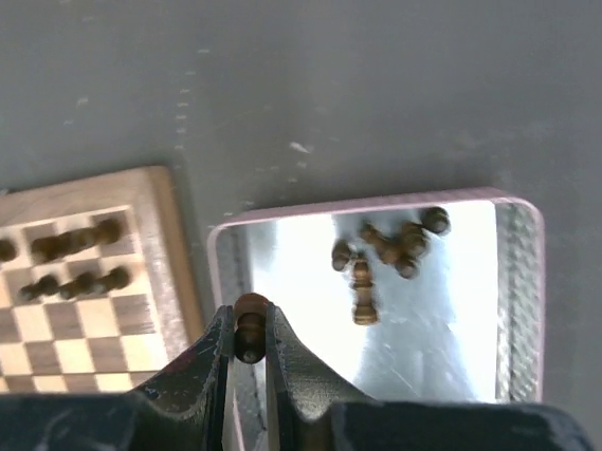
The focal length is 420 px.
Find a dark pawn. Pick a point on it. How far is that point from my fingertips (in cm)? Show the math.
Where the fingertips would meet: pixel (252, 313), depth ≈ 14.9 cm
Dark pawn: pixel (119, 279), depth ≈ 28.5 cm
Forward = object depth - fingertip depth = 28.5 - 14.9 = 13.6 cm
Right of the fingertips ≈ -9.6 cm
Down from the fingertips ≈ -0.5 cm
Distance = sqrt(forward^2 + right^2 + down^2) = sqrt(13.6^2 + (-9.6)^2 + (-0.5)^2) = 16.7 cm
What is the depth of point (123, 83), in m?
0.28
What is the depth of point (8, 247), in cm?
30.6
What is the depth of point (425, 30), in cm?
23.1
